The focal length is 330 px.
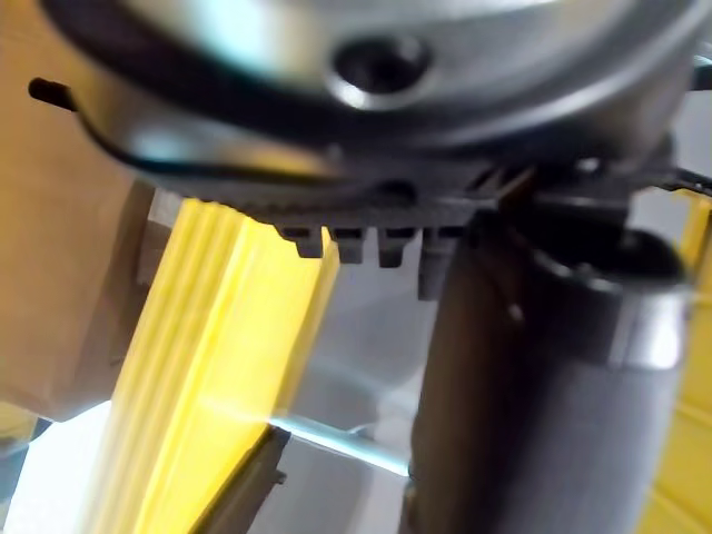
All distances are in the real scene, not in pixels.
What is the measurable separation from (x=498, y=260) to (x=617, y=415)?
0.027 meters

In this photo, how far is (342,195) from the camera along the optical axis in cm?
6.1

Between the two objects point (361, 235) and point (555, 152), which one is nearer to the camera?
point (555, 152)

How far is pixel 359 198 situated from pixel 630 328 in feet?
0.152

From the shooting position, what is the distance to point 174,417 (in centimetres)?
20.8

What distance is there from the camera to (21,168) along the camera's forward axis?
1.285ft

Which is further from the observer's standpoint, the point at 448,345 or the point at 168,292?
the point at 168,292

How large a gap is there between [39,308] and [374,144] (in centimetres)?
55.0

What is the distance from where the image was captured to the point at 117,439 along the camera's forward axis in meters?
0.208

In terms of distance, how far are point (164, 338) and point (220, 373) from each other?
0.183 feet

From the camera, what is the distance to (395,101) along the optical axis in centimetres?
4.9

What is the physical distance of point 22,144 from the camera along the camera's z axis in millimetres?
387

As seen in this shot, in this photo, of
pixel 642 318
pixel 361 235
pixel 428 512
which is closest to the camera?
pixel 642 318

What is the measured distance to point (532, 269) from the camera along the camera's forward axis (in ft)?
0.155

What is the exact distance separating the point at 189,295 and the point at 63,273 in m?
0.334

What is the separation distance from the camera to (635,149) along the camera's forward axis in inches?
2.09

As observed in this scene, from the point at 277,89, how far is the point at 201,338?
190 millimetres

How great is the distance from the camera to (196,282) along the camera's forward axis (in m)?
0.197

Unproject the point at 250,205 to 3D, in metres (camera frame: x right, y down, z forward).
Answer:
(-0.025, -0.017, 0.069)

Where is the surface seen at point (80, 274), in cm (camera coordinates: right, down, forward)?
(-34.6, -1.6, 39.7)

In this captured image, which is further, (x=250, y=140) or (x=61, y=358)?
(x=61, y=358)

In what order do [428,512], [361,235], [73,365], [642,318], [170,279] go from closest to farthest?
[642,318], [428,512], [361,235], [170,279], [73,365]

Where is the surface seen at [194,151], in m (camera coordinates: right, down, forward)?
(-0.029, -0.022, 0.054)
